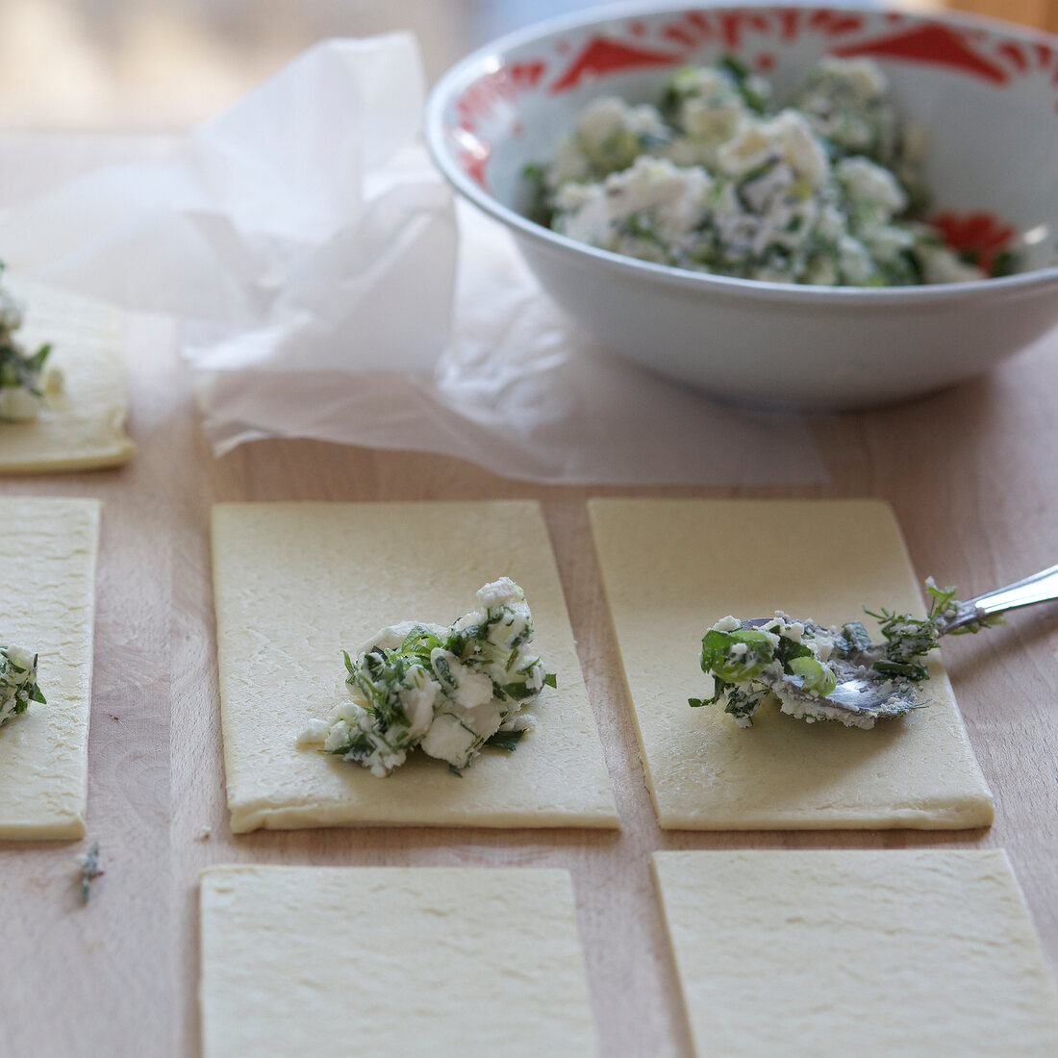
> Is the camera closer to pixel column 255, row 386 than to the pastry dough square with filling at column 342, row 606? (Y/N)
N
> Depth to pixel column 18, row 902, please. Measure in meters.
Estimated at 0.471 m.
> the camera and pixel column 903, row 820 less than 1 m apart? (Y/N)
Y
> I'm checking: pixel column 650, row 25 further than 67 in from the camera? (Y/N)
N
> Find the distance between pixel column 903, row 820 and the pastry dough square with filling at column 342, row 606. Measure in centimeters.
Roughly 16.2 cm.
